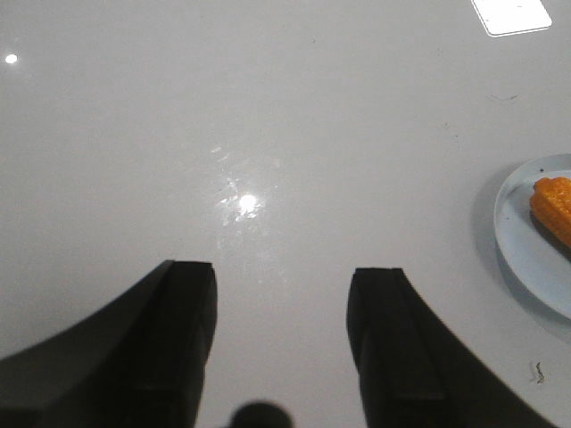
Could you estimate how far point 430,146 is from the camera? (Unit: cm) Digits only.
50
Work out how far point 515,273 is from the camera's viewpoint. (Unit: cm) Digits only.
41
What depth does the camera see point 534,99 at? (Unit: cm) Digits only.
52
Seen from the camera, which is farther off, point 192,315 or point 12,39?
point 12,39
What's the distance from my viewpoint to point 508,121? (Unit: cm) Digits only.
51
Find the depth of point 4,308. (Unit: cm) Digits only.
45
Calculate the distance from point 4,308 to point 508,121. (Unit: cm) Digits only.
58
